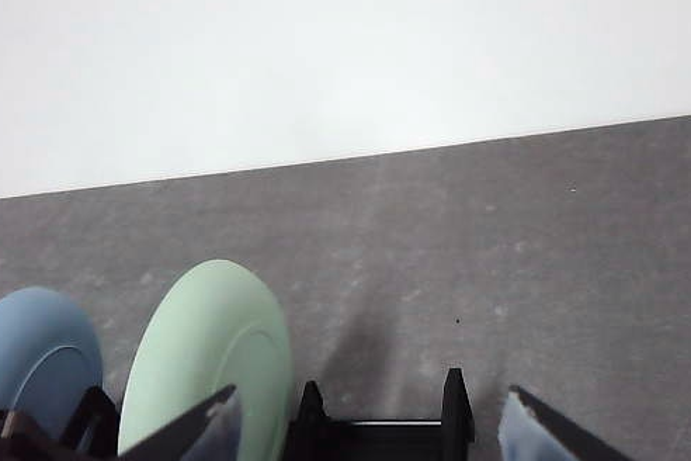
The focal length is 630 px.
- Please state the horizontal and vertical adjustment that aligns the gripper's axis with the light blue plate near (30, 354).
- left: 23.3 cm; down: 13.2 cm
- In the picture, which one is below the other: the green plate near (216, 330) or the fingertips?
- the fingertips
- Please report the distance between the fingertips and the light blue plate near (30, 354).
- 38.0 cm
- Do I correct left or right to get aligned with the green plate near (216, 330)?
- left
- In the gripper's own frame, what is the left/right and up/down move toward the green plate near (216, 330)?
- left: 8.9 cm; down: 8.6 cm
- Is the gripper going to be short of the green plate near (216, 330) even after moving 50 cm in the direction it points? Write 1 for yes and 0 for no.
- 0
